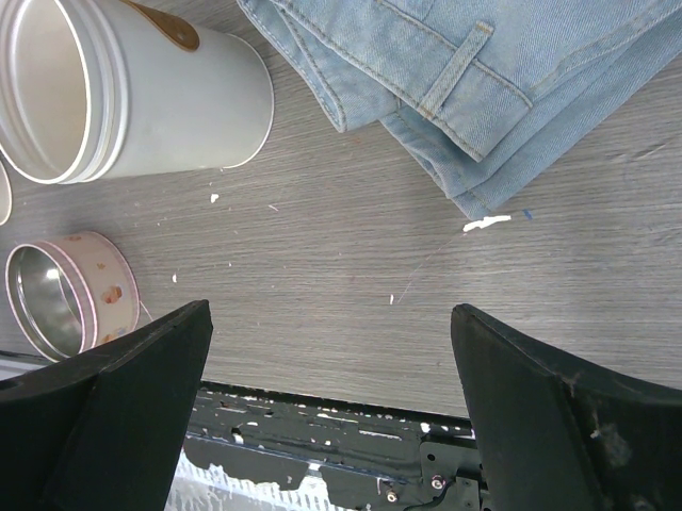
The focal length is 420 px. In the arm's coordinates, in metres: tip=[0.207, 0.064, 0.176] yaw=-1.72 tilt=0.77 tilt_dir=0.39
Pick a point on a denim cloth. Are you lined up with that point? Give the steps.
Denim cloth: at (486, 87)
Where the gripper would land if it went straight down: (439, 237)
Gap right in the image: about 0.030 m
Gap up in the image: about 0.091 m
Image right, in the arm's axes = (cos(yaw), sin(yaw)) = (cos(-1.72), sin(-1.72)) = (-0.149, -0.989)
Image up, in the arm's axes = (-sin(yaw), cos(yaw)) = (0.989, -0.149)
Move = gap right * image right + gap up * image up = 0.030 * (-0.149, -0.989) + 0.091 * (0.989, -0.149) = (0.086, -0.043) m
Goal = tip + move = (0.207, 0.064) + (0.086, -0.043) = (0.293, 0.021) m
Distance to move = sqrt(0.086^2 + (-0.043)^2) = 0.096 m
Lined up (within 0.02 m)? 0.096 >= 0.02, so no
